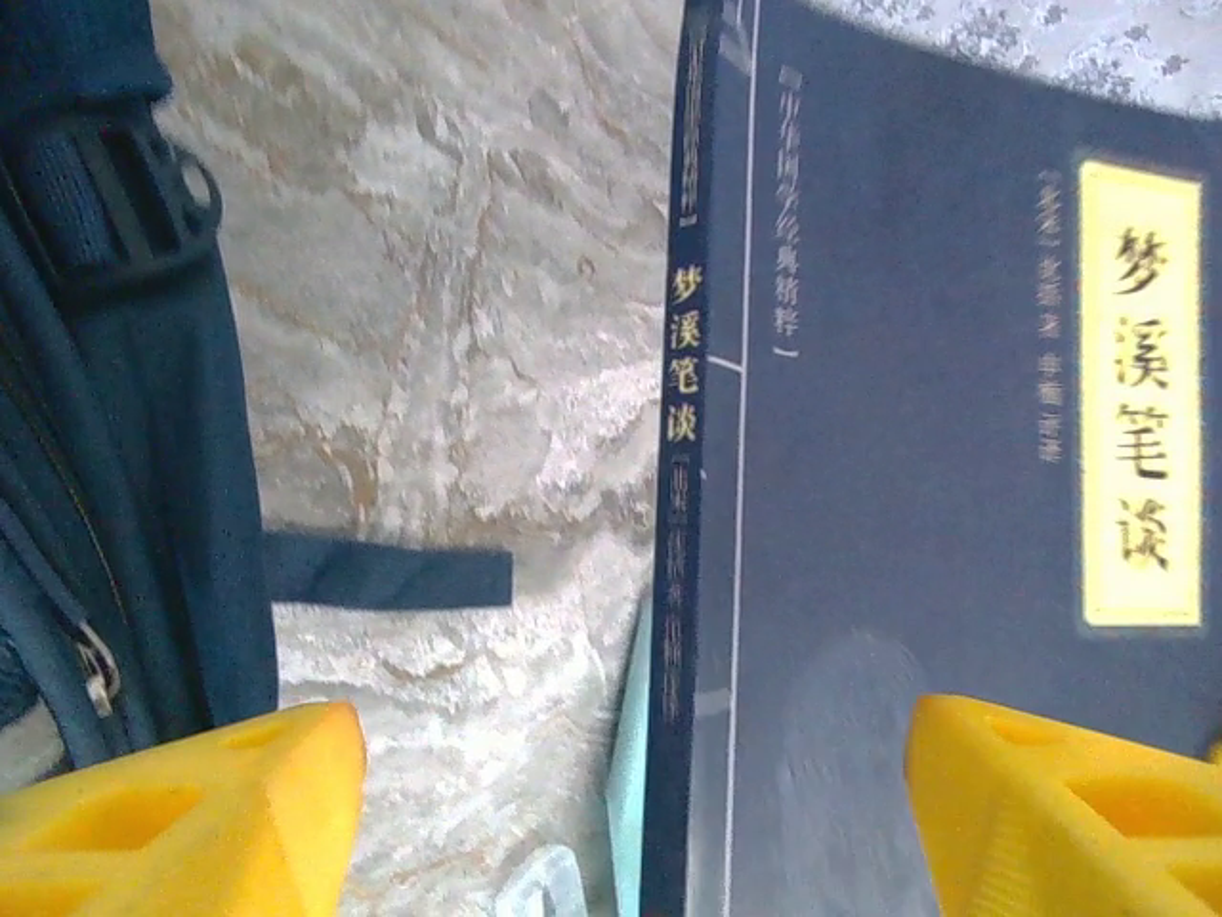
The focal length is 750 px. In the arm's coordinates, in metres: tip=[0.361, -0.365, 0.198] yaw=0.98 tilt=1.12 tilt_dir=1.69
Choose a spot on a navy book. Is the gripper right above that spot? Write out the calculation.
Navy book: pixel (917, 478)
Going straight down, the gripper lands at: (175, 684)
Gap right in the image ≈ 0.053 m
Gap up in the image ≈ 0.038 m
Image right, in the arm's axes = (cos(yaw), sin(yaw)) = (cos(0.98), sin(0.98)) = (0.557, 0.830)
Image up, in the arm's axes = (-sin(yaw), cos(yaw)) = (-0.830, 0.557)
Move = gap right × image right + gap up × image up = 0.053 × (0.557, 0.830) + 0.038 × (-0.830, 0.557) = (-0.002, 0.065) m
Target = tip + move = (0.361, -0.365) + (-0.002, 0.065) = (0.359, -0.300) m
Distance to move = √((-0.002)² + 0.065²) = 0.065 m
Lined up (within 0.02 m)? 0.065 ≥ 0.02, so no
